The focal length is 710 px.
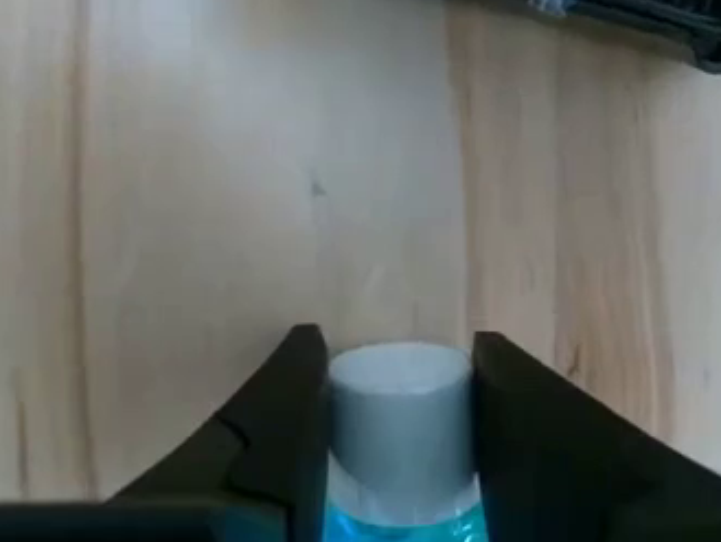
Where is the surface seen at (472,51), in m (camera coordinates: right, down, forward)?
(0.018, -0.035, 0.113)

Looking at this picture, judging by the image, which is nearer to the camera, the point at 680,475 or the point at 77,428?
the point at 680,475

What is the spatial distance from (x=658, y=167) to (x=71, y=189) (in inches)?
3.92

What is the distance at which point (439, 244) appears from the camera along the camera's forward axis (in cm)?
11.6

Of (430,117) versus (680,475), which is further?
(430,117)

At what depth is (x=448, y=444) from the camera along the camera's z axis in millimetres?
98

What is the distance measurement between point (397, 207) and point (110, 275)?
0.146ft

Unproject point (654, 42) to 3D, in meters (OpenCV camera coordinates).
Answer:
(0.051, -0.040, 0.125)

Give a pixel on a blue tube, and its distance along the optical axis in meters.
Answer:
(397, 521), 0.102 meters

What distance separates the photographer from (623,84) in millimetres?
125

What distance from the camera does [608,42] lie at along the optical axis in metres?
0.122

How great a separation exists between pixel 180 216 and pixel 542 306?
6.3 cm

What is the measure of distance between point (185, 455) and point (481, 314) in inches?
2.57

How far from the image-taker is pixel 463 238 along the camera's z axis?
0.118 metres

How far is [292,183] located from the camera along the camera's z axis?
0.106 metres

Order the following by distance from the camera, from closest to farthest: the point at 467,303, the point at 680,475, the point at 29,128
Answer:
the point at 680,475
the point at 29,128
the point at 467,303

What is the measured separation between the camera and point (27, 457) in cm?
10.0

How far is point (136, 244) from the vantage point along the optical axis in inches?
3.93
